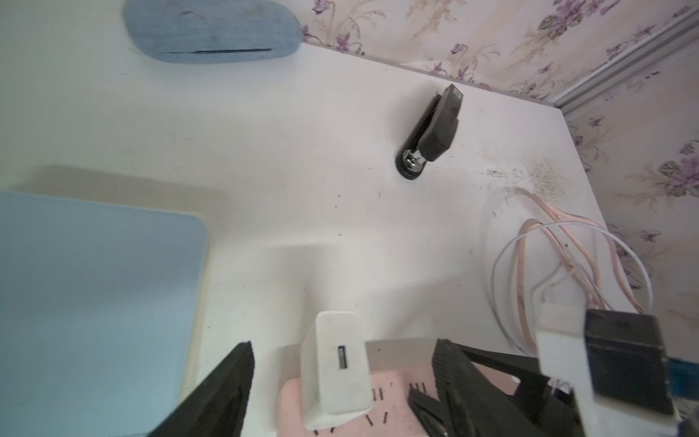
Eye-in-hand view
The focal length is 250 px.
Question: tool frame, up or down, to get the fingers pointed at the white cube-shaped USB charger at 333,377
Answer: down

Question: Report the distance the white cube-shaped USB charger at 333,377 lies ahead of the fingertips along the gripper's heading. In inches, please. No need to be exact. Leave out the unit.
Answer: 1

